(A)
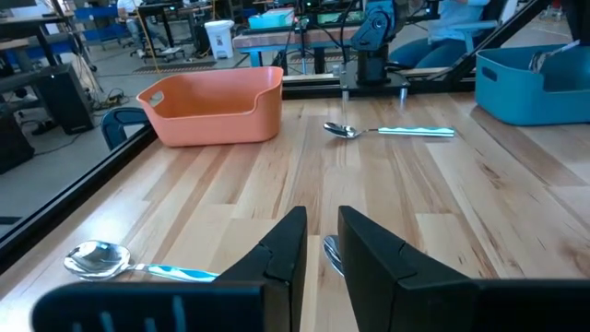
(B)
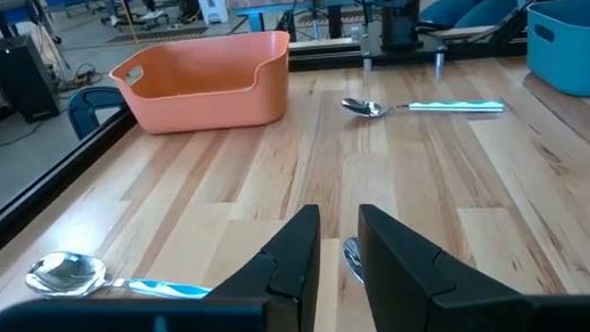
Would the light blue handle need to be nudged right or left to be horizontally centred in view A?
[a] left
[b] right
[b]
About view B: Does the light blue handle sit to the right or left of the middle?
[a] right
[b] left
[a]
